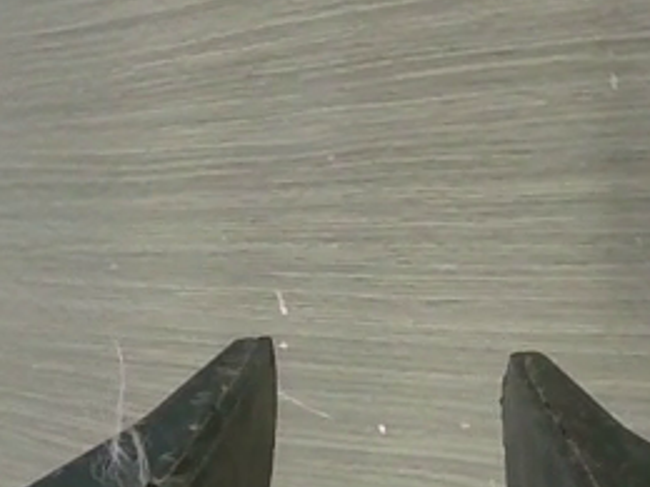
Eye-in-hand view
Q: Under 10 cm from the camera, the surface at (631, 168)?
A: No.
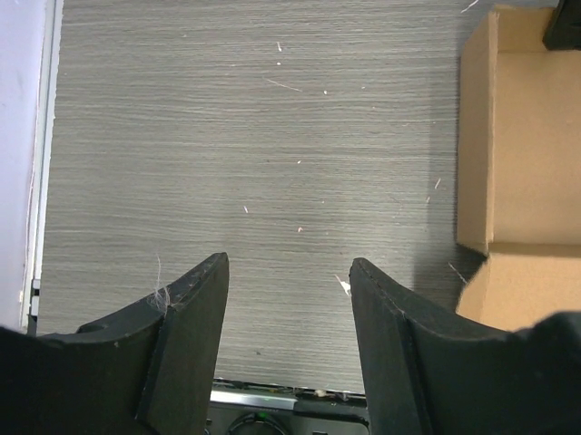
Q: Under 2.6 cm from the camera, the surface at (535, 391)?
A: No.
